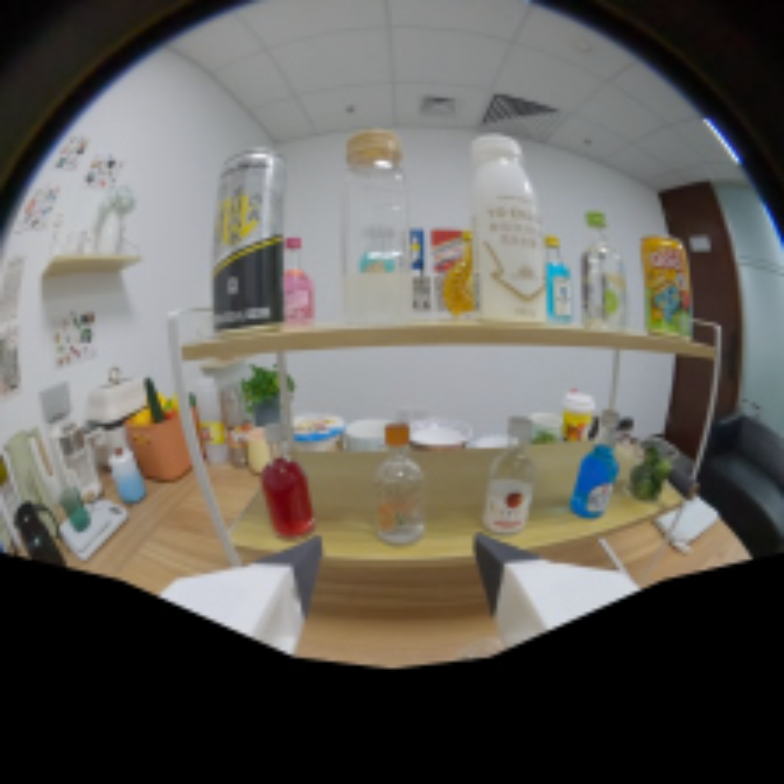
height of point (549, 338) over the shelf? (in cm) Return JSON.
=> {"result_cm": 16}
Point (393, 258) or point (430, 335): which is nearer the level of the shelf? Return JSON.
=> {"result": "point (430, 335)"}
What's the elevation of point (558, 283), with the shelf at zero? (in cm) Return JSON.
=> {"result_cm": 21}
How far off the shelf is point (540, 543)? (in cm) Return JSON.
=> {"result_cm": 0}
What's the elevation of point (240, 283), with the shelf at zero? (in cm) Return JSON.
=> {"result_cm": 21}
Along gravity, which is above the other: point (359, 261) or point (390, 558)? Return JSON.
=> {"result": "point (359, 261)"}
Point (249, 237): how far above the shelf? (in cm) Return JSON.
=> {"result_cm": 24}
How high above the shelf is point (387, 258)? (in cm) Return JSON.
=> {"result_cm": 21}
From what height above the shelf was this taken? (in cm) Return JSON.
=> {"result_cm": 18}
